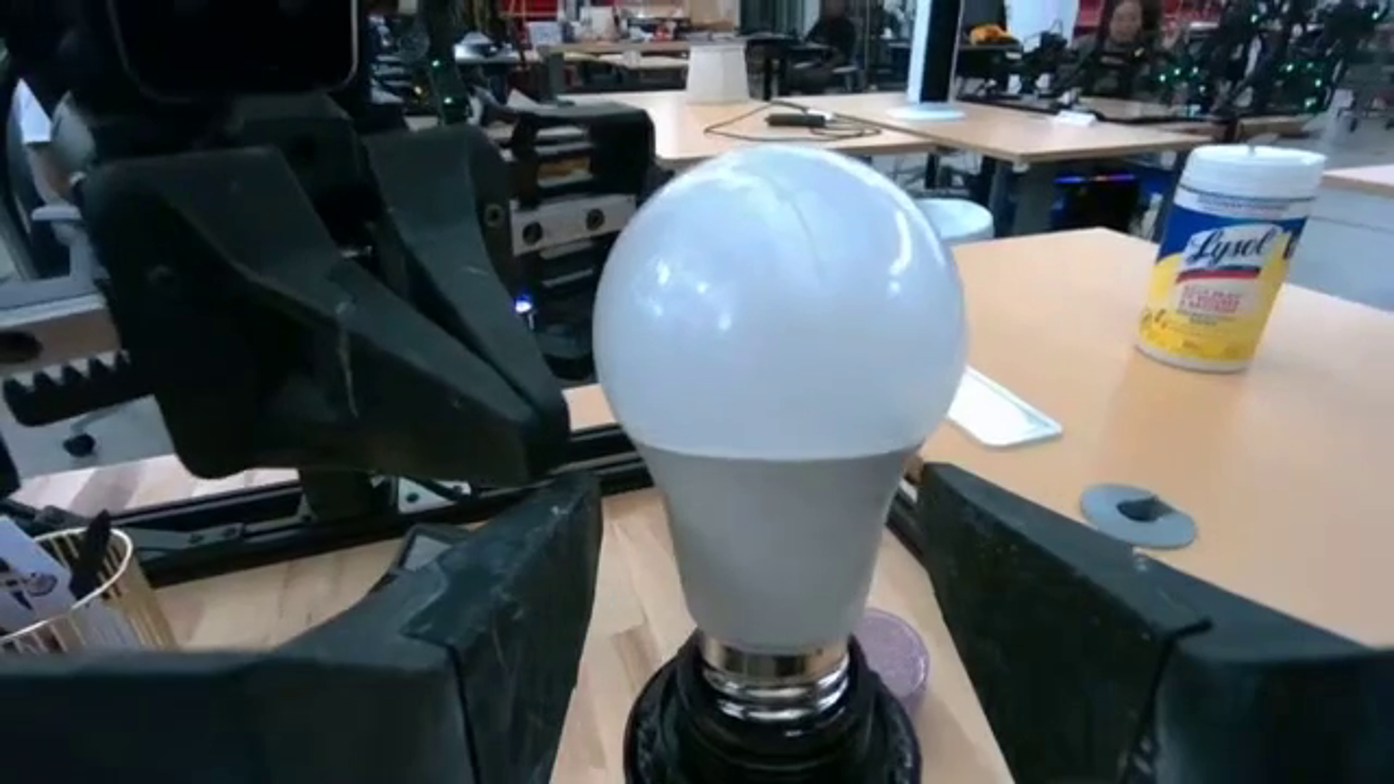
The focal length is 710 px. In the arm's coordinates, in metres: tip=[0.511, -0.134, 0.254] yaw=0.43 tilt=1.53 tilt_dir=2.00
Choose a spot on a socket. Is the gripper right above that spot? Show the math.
Socket: pixel (767, 754)
Where the gripper would land: (761, 504)
Error right in the image ≈ 0.000 m
Error up in the image ≈ -0.013 m
Image right, in the arm's axes = (cos(yaw), sin(yaw)) = (cos(0.43), sin(0.43)) = (0.909, 0.417)
Image up, in the arm's axes = (-sin(yaw), cos(yaw)) = (-0.417, 0.909)
Move = error right · image right + error up · image up = 0.000 · (0.909, 0.417) + (-0.013) · (-0.417, 0.909) = (0.005, -0.012) m
New position = tip + move = (0.511, -0.134) + (0.005, -0.012) = (0.516, -0.146) m
Distance to move = √(0.005² + (-0.012)²) = 0.013 m
Lined up (within 0.02 m)? 0.013 < 0.02, so yes
